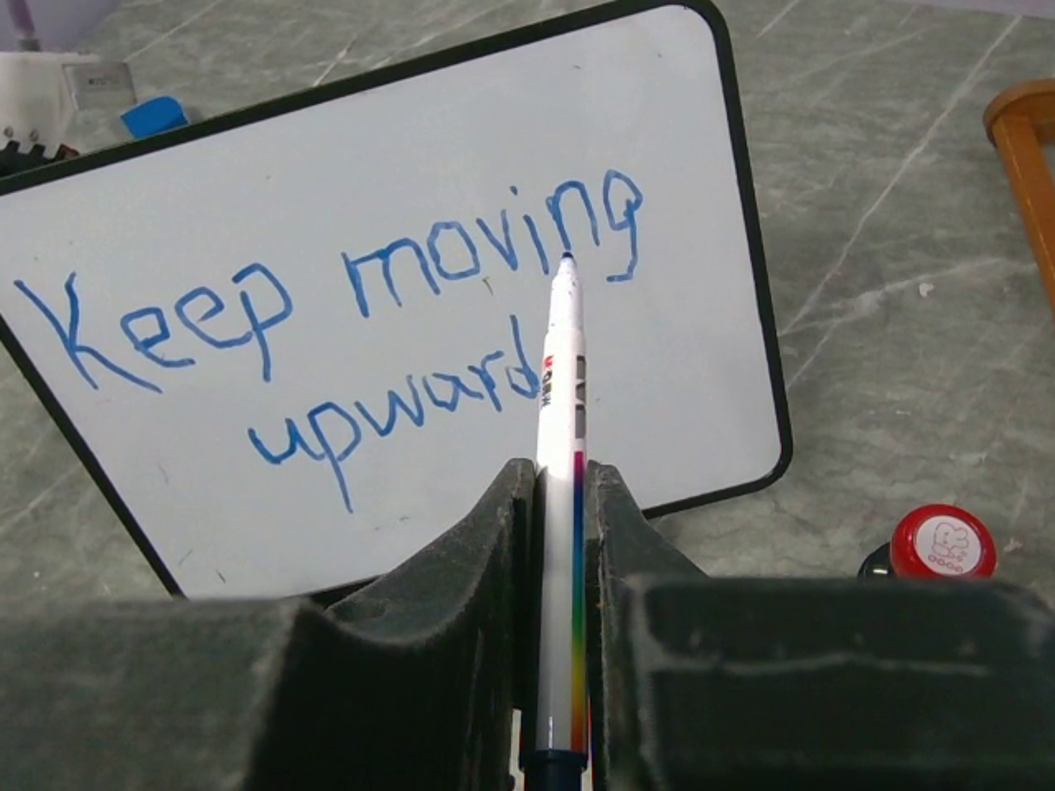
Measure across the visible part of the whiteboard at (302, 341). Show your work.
Physical size ≈ 29.7 cm
Opposite edges: (48, 405), (757, 228)
Size in the image = √((757 − 48)² + (405 − 228)²) = 731 px
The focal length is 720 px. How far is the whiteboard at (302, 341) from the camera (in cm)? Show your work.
Distance from the camera = focal length × physical size / size in the image = 720 × 29.7 / 731 = 29.3 cm
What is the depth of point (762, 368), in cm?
30.6
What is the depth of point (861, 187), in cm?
44.6
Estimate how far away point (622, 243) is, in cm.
27.9
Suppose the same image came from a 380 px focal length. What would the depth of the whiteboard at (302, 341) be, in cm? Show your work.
Distance from the camera = focal length × physical size / size in the image = 380 × 29.7 / 731 = 15.4 cm
